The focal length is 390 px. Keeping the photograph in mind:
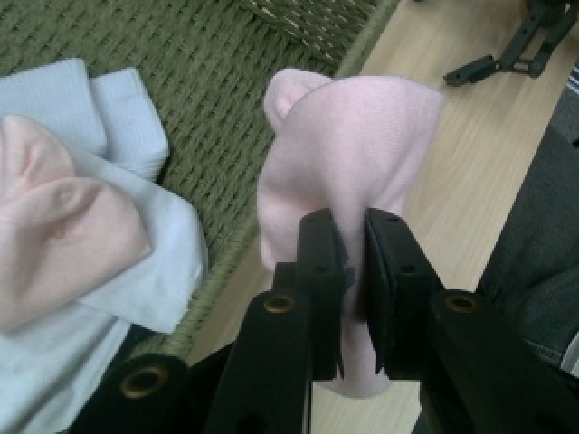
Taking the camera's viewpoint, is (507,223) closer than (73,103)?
No

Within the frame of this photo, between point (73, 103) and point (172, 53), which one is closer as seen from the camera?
point (73, 103)

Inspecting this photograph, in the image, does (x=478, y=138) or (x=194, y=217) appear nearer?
(x=194, y=217)

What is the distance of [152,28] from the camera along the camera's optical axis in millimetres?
288

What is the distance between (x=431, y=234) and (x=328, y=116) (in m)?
0.23

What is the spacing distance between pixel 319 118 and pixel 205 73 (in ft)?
0.70

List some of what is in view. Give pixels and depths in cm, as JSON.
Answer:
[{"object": "white sock", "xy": [154, 263], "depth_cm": 24.6}, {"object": "folded light blue sock", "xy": [80, 103], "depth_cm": 25.2}, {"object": "pink sock", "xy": [348, 154], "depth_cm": 10.0}]

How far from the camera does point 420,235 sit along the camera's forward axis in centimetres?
30.4

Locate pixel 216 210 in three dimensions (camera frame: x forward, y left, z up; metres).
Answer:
(0.274, 0.050, 0.004)

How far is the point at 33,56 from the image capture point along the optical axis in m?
0.27

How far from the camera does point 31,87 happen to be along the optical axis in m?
0.25

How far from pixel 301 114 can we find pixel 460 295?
65 mm

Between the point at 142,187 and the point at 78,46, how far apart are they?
0.12 m

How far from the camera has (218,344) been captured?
0.27 meters

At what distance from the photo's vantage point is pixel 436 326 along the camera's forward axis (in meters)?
0.07

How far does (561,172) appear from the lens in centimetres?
40.5

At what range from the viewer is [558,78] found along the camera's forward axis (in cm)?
35.4

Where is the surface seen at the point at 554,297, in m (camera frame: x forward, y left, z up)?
(0.393, -0.277, -0.084)
